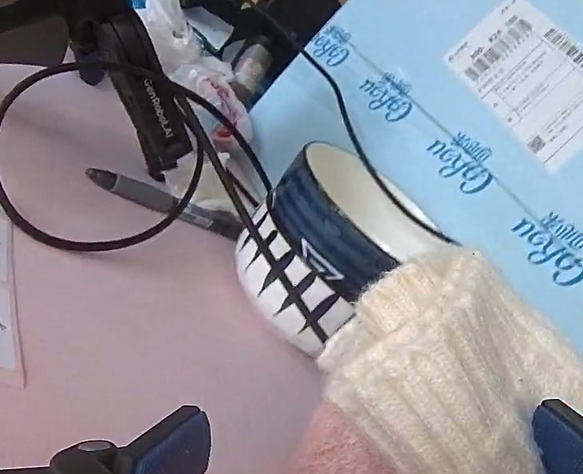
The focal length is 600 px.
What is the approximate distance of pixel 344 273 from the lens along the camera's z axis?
0.28 meters

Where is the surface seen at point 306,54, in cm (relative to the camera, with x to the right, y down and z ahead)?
(1.0, -15.3, 48.4)

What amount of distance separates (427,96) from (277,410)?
0.810 ft

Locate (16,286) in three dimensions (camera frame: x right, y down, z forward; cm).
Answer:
(-10.2, 1.7, 20.2)

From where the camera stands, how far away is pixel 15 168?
0.26 m

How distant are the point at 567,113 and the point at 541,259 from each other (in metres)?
0.09

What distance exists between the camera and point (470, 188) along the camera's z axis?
1.178 ft

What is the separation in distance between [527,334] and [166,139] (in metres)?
0.22

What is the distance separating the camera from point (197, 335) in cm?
26.2

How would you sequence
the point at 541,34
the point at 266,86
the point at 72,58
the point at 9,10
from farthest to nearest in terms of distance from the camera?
the point at 266,86, the point at 541,34, the point at 72,58, the point at 9,10

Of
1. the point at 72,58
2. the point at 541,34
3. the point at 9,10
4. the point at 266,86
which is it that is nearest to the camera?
the point at 9,10

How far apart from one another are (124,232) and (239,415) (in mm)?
108

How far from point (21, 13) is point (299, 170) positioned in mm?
166

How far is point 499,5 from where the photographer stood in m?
0.38

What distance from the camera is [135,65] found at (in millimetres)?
282

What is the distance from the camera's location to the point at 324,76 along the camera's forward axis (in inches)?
18.20

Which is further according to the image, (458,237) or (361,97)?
(361,97)

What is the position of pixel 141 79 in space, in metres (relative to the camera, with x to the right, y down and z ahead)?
(-0.076, -0.079, 0.286)

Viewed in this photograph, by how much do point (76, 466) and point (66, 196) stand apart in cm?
20.1

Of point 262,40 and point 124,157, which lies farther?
point 262,40

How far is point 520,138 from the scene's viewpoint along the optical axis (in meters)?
0.34

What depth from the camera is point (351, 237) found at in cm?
28.1

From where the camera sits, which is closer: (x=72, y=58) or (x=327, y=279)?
(x=327, y=279)
